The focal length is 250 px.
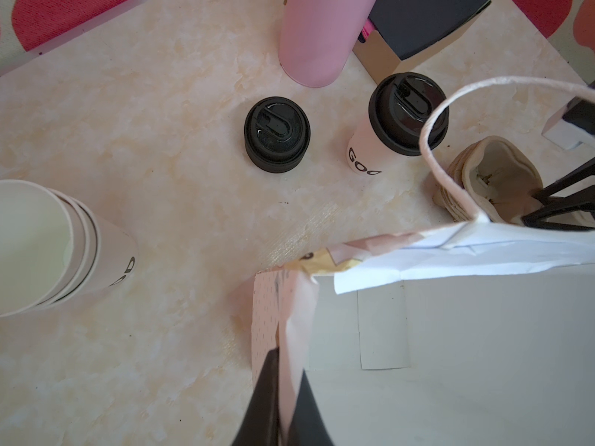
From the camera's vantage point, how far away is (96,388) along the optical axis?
272 millimetres

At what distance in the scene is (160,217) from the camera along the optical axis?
314 mm

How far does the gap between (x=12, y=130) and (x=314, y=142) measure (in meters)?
0.397

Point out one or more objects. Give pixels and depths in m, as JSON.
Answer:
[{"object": "lid", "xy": [408, 112], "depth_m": 0.263}]

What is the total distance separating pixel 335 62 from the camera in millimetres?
353

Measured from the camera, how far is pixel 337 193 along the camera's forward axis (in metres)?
0.368

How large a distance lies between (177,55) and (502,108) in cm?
54.0

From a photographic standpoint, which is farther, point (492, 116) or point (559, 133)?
point (492, 116)

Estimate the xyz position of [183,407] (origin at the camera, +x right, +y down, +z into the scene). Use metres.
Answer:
(-0.134, 0.201, 0.287)

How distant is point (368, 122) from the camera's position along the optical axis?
284 millimetres

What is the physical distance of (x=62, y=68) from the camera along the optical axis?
0.318 m

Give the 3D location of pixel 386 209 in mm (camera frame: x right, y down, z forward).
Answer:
(130, -19, 379)

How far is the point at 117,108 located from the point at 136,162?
79 millimetres

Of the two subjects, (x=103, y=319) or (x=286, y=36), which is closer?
(x=103, y=319)

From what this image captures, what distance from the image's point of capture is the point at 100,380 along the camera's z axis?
0.274 metres

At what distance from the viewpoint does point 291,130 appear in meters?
0.322

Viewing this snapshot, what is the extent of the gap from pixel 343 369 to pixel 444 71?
0.475 metres

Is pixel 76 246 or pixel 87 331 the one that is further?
pixel 87 331
